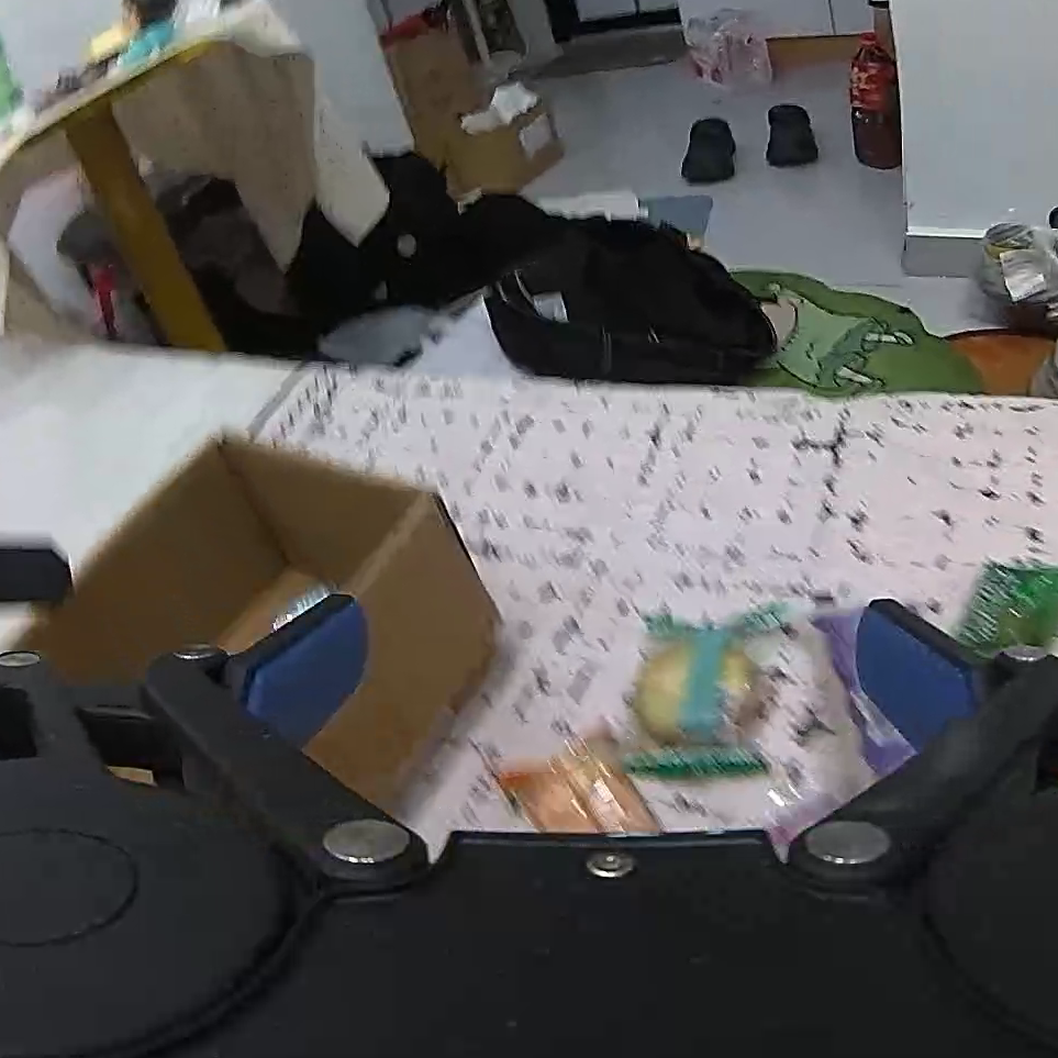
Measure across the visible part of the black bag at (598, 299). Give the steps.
Real size ≈ 38.8 cm
Opposite edges: (488, 294), (759, 308)
Size in the image = √((759 - 488)² + (308 - 294)²) = 271 px
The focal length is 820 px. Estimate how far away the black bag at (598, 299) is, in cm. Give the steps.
Depth = focal length × real size / size in the image = 820 × 38.8 / 271 = 117.4 cm
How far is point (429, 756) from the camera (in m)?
0.322
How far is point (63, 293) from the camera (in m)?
1.436
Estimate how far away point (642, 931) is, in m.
0.048
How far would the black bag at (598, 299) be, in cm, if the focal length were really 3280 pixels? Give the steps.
Depth = focal length × real size / size in the image = 3280 × 38.8 / 271 = 469.6 cm
